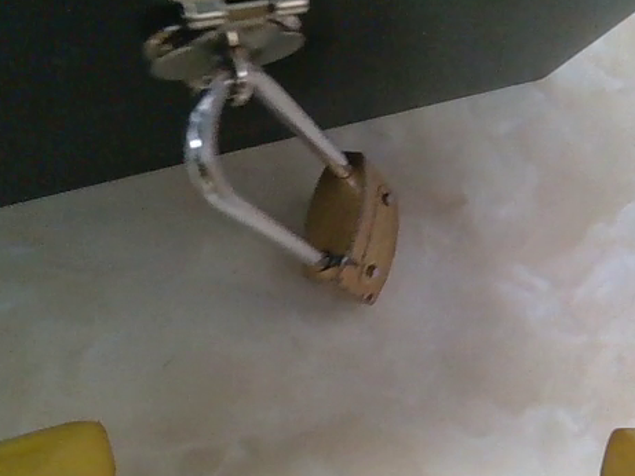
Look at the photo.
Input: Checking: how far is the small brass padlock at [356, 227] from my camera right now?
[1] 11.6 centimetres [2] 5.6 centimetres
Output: 1
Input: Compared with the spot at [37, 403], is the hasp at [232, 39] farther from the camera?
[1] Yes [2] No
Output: 2
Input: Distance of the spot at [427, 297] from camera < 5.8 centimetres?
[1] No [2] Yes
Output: 1
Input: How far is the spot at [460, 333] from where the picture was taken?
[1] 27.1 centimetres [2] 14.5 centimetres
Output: 2
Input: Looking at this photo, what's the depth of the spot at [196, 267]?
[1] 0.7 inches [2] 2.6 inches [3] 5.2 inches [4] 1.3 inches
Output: 3
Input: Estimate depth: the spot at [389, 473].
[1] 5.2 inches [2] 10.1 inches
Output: 1
